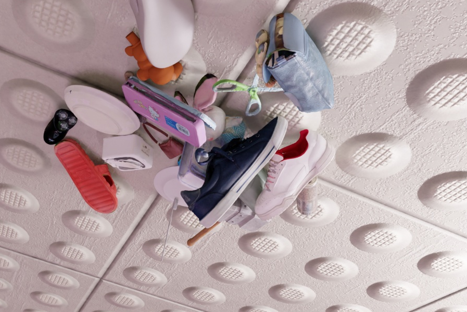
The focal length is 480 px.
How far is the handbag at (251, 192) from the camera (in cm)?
117.3
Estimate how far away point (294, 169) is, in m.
1.034
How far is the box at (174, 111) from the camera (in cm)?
96.8
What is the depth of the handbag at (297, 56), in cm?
88.2
